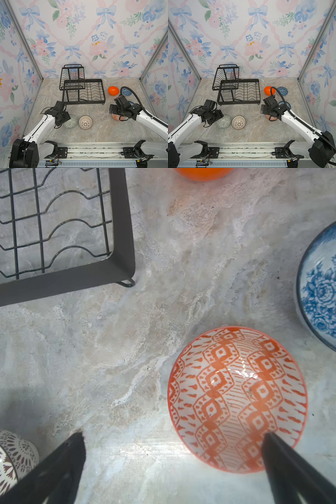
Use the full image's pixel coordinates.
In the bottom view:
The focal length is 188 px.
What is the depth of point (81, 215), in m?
0.261
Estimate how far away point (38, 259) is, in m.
0.269
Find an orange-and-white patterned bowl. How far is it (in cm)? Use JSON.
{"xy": [238, 398], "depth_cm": 20.6}
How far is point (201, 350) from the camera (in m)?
0.192
